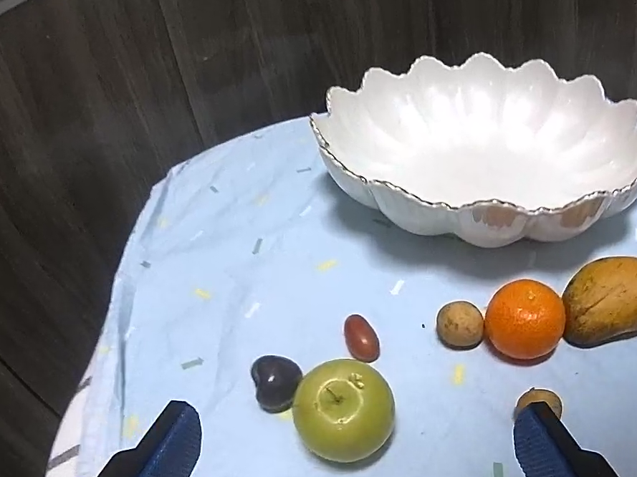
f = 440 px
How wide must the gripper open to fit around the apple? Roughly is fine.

5 centimetres

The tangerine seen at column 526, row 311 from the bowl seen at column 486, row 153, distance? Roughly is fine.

23 centimetres

